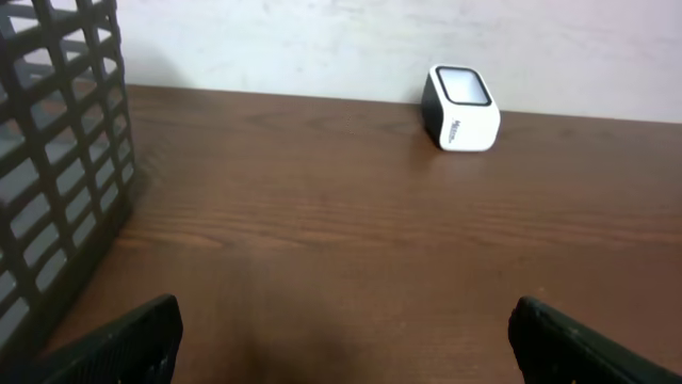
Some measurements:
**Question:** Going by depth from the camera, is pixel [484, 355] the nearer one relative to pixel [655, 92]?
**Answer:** yes

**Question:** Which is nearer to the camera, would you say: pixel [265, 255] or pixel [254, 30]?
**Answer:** pixel [265, 255]

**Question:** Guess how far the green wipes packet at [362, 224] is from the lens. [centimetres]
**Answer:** not found

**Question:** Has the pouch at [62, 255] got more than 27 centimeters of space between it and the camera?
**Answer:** no pouch in view

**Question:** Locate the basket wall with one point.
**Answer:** [53, 160]

